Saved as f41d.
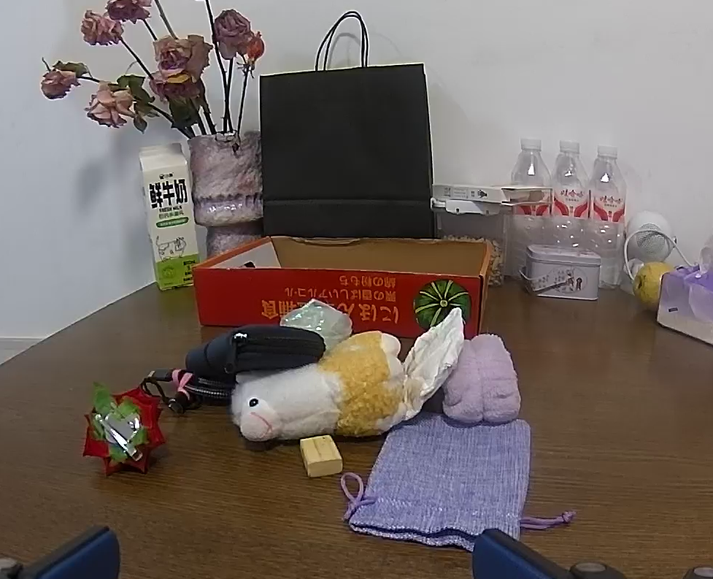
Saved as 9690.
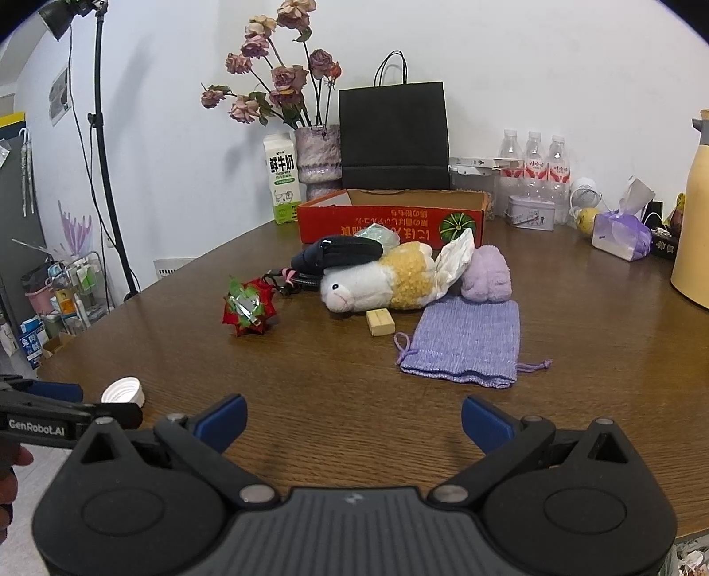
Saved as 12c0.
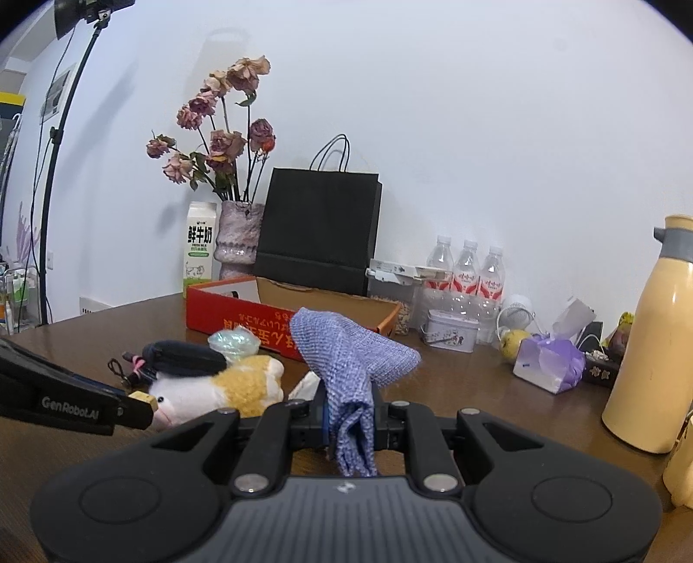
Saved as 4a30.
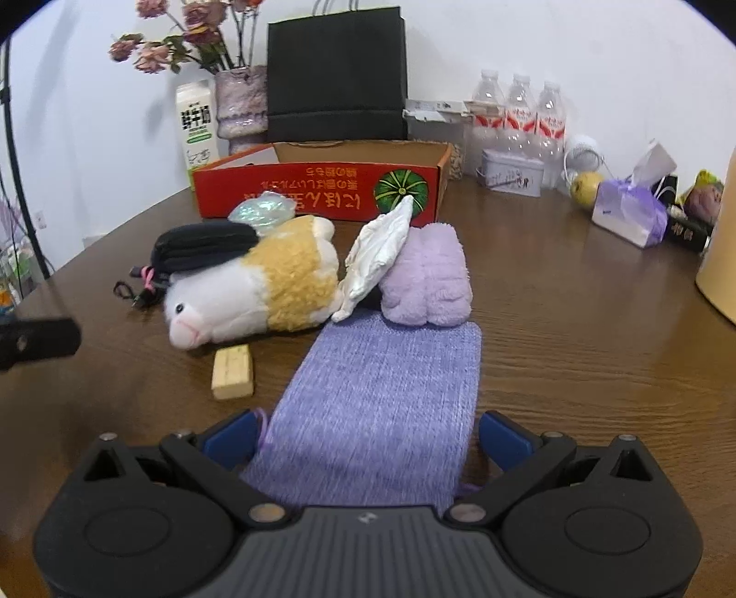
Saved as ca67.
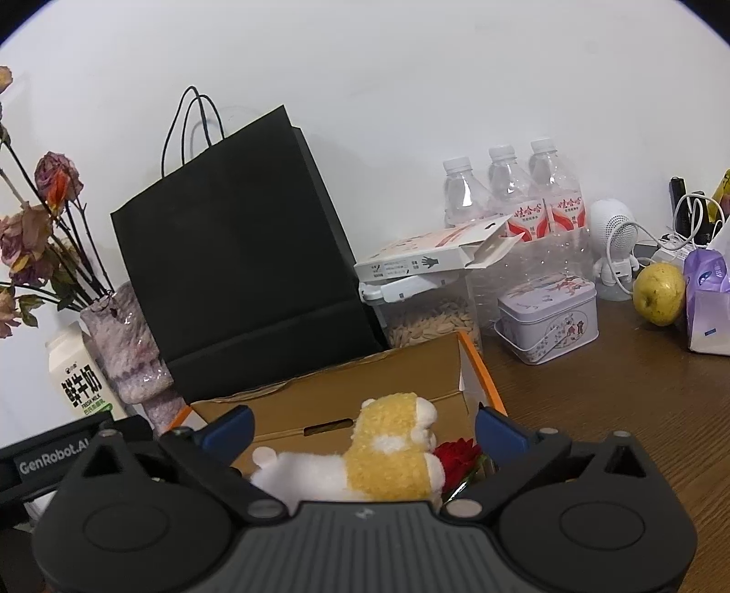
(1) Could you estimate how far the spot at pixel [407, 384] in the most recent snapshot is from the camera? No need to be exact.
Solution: The spot at pixel [407, 384] in the most recent snapshot sits 335 millimetres from the camera.
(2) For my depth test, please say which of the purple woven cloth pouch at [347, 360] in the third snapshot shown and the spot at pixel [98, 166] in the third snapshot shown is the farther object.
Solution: Of the purple woven cloth pouch at [347, 360] in the third snapshot shown and the spot at pixel [98, 166] in the third snapshot shown, the more remote from the camera is the spot at pixel [98, 166] in the third snapshot shown.
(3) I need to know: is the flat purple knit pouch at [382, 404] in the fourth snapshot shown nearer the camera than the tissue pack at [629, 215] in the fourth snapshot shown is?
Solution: Yes
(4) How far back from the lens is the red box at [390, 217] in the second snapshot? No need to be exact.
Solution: The camera is separated from the red box at [390, 217] in the second snapshot by 514 millimetres.
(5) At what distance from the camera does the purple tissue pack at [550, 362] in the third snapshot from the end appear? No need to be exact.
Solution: The purple tissue pack at [550, 362] in the third snapshot from the end has a depth from the camera of 454 millimetres.
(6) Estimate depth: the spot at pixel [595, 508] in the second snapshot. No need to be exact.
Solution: The range from the camera to the spot at pixel [595, 508] in the second snapshot is 42 millimetres.
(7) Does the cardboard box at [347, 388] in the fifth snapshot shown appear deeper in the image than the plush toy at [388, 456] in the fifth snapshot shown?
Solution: Yes
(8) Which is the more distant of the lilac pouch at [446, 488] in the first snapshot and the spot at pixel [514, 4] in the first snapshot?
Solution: Seen from the camera, of the lilac pouch at [446, 488] in the first snapshot and the spot at pixel [514, 4] in the first snapshot the further one is the spot at pixel [514, 4] in the first snapshot.
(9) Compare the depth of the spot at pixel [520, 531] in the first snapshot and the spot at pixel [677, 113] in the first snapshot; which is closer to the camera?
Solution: Looking at the spot at pixel [520, 531] in the first snapshot and the spot at pixel [677, 113] in the first snapshot, what sits nearer the lens is the spot at pixel [520, 531] in the first snapshot.
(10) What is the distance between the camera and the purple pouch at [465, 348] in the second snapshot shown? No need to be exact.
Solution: The camera sees the purple pouch at [465, 348] in the second snapshot shown at a depth of 268 millimetres.
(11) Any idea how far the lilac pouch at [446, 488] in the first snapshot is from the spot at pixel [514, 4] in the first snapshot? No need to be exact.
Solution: A string stretched from the lilac pouch at [446, 488] in the first snapshot to the spot at pixel [514, 4] in the first snapshot would measure 784 millimetres.
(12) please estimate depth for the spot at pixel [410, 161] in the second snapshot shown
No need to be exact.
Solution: Measured from the camera, the spot at pixel [410, 161] in the second snapshot shown is 677 millimetres away.
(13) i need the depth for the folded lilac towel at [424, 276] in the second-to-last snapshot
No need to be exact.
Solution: The distance from the camera to the folded lilac towel at [424, 276] in the second-to-last snapshot is 194 millimetres.
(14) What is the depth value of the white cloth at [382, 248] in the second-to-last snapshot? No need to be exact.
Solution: Looking through the camera, the white cloth at [382, 248] in the second-to-last snapshot is about 191 millimetres away.
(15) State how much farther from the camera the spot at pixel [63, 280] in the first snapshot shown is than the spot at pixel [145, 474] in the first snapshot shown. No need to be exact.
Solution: The range offset of the spot at pixel [63, 280] in the first snapshot shown beyond the spot at pixel [145, 474] in the first snapshot shown is 754 millimetres.
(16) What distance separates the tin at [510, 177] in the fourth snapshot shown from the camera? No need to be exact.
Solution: From the lens, the tin at [510, 177] in the fourth snapshot shown is about 494 millimetres away.
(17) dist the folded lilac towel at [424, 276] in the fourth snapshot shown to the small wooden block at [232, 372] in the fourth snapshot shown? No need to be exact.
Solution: Between the folded lilac towel at [424, 276] in the fourth snapshot shown and the small wooden block at [232, 372] in the fourth snapshot shown, the distance is 121 millimetres.
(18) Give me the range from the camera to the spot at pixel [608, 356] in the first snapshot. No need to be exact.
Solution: The z-distance from the camera to the spot at pixel [608, 356] in the first snapshot is 521 millimetres.
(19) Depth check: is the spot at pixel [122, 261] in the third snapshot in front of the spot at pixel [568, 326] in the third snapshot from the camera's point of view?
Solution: No
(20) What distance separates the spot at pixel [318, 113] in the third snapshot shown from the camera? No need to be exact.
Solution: The range from the camera to the spot at pixel [318, 113] in the third snapshot shown is 725 millimetres.
